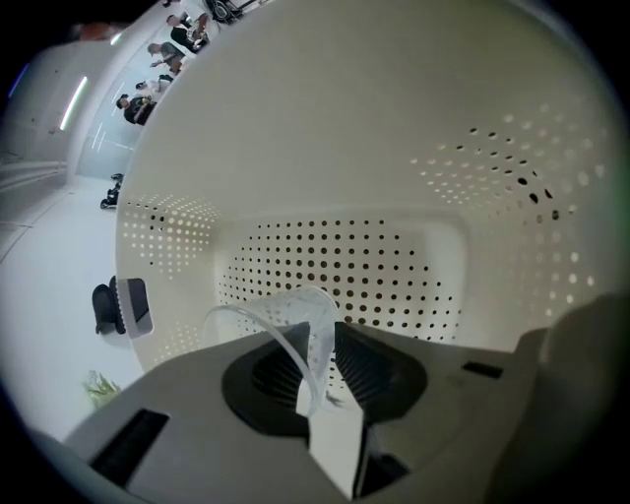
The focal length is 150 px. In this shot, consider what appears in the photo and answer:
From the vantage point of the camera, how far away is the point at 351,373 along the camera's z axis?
0.250ft
